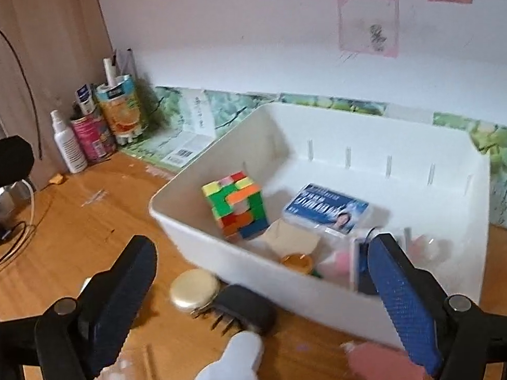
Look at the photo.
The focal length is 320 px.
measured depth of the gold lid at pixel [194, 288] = 30.6 centimeters
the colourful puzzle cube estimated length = 7.8 centimeters
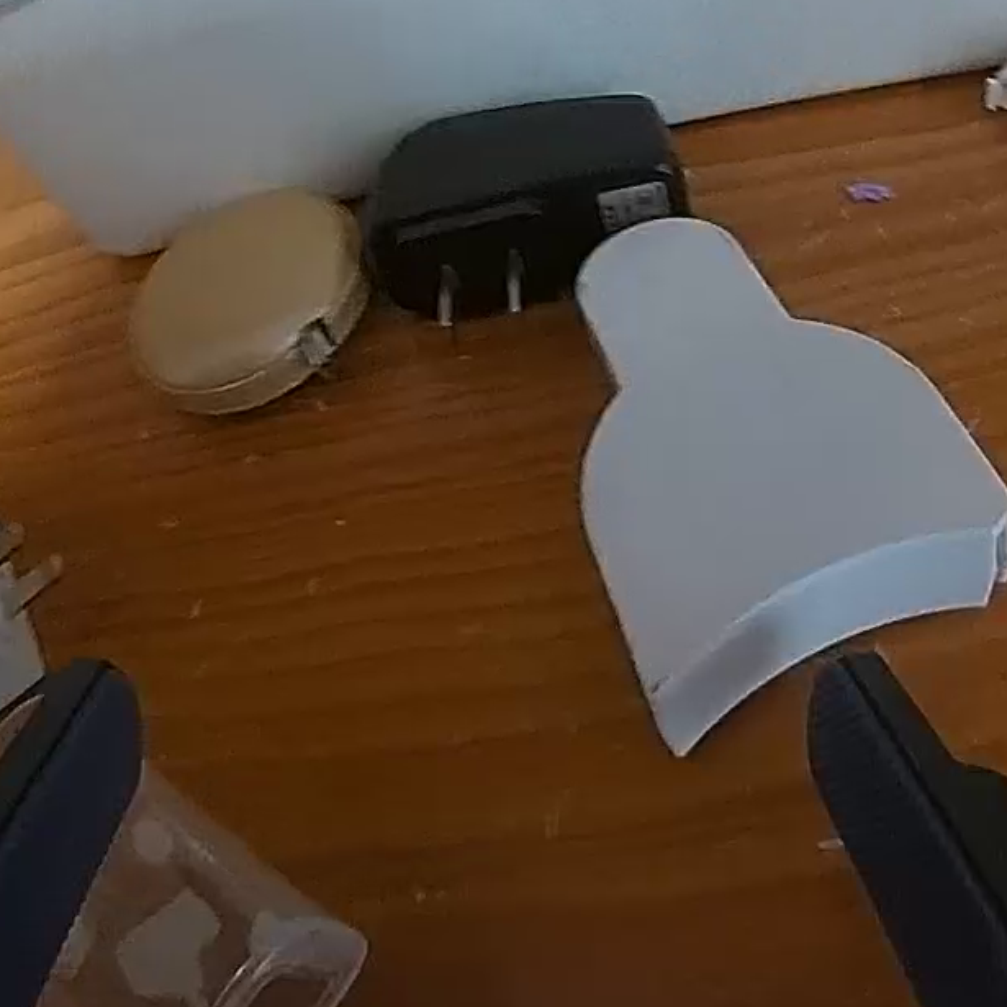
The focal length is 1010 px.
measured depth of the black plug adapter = 18.0 centimeters
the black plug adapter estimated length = 5.9 centimeters
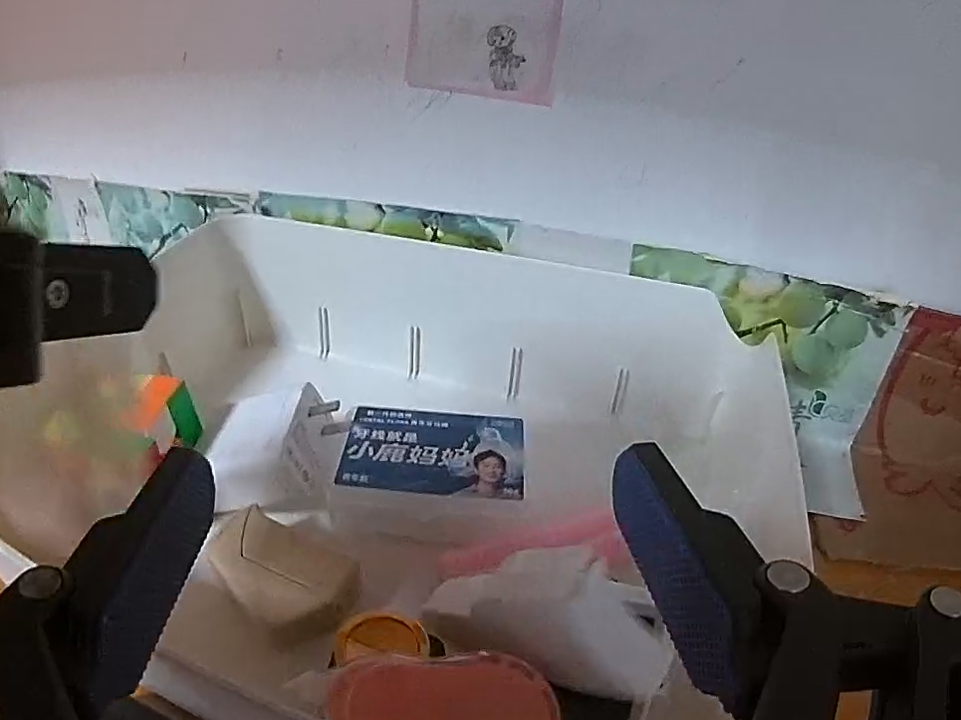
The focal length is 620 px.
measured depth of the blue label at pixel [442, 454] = 26.3 centimeters
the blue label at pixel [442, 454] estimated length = 7.9 centimeters
